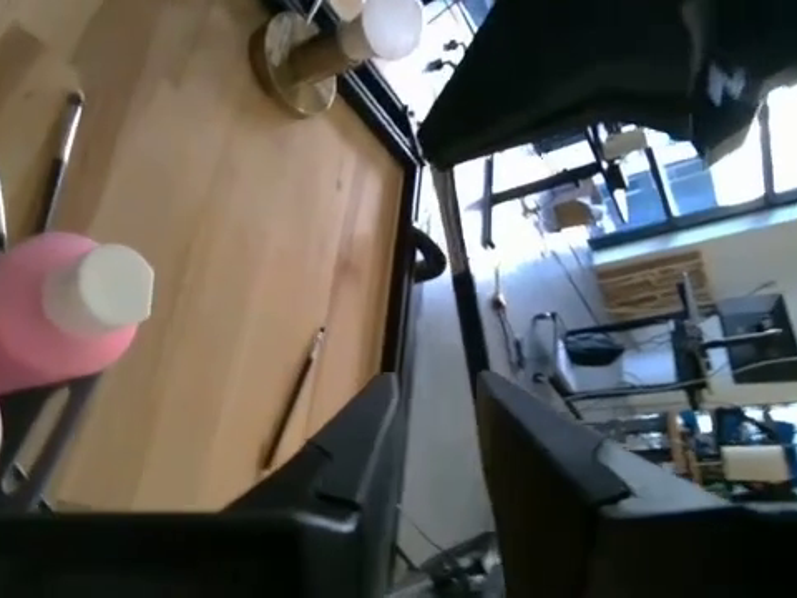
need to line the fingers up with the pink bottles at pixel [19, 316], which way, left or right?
left

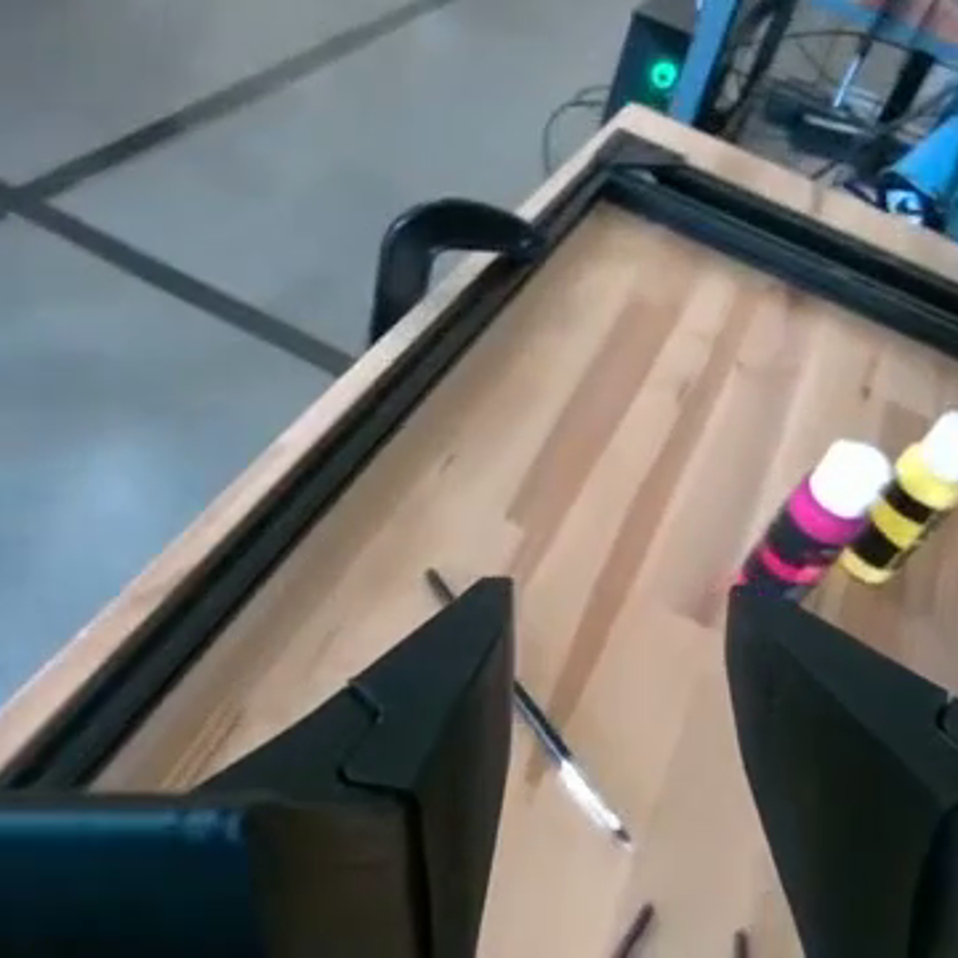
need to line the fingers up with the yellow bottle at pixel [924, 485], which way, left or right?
right

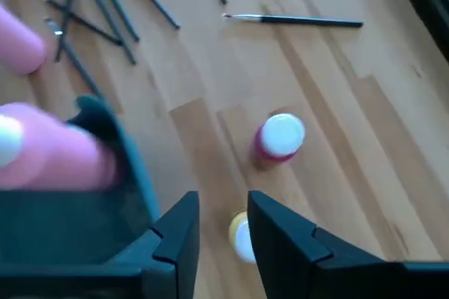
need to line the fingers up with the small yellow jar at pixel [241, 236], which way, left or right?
right

